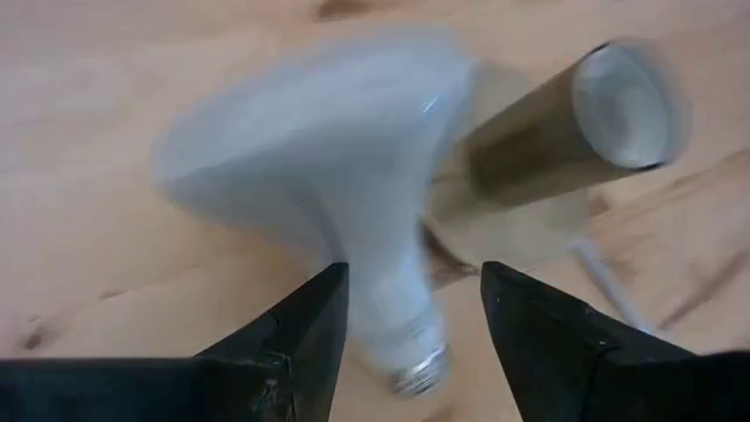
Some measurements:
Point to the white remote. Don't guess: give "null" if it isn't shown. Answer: null
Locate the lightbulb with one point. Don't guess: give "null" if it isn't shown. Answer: [316, 152]
